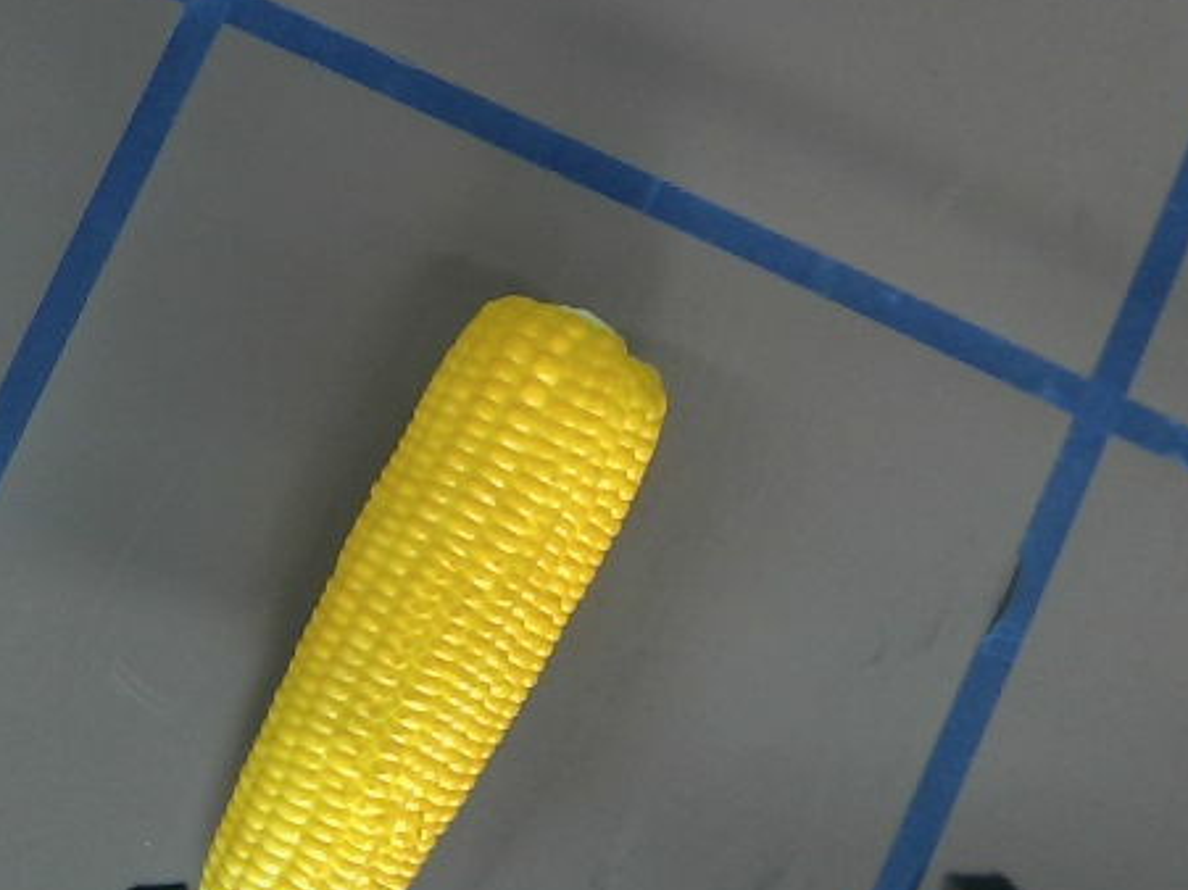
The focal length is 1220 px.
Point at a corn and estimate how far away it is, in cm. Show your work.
Location: (496, 506)
Opposite edges: (298, 646), (490, 749)
Apparent span = √((490 - 298)² + (749 - 646)²) = 218 px
Real span ≈ 4.6 cm
Depth = focal length · real span / apparent span = 1220 · 4.6 / 218 = 25.7 cm
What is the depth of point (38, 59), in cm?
29.4
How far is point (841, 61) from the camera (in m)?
0.30
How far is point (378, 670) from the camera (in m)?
0.25
